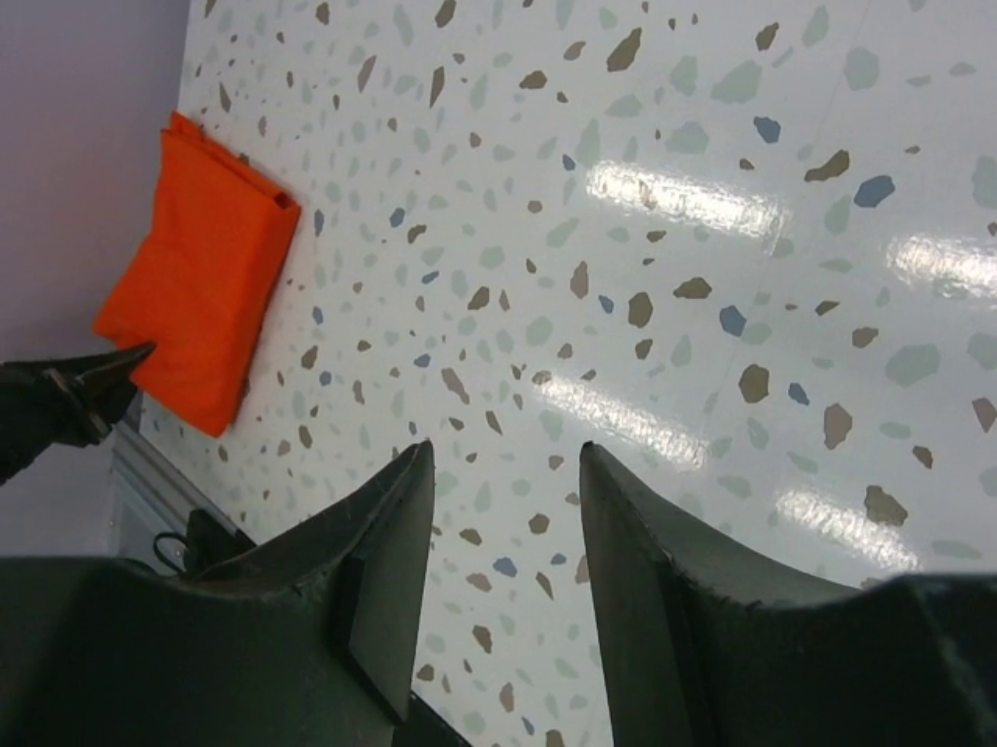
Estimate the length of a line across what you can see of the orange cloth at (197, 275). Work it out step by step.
Physical size ≈ 23.5 cm
Edge pixels: (154, 398), (239, 160)
Size in the image = √((239 − 154)² + (398 − 160)²) = 253 px
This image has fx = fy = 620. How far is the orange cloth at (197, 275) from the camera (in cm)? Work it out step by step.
Distance from the camera = focal length × physical size ÷ size in the image = 620 × 23.5 ÷ 253 = 57.6 cm
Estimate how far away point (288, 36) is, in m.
0.492
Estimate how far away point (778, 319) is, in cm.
29.1
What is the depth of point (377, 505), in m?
0.100
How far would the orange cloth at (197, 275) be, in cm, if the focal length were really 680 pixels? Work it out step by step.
Distance from the camera = focal length × physical size ÷ size in the image = 680 × 23.5 ÷ 253 = 63.2 cm
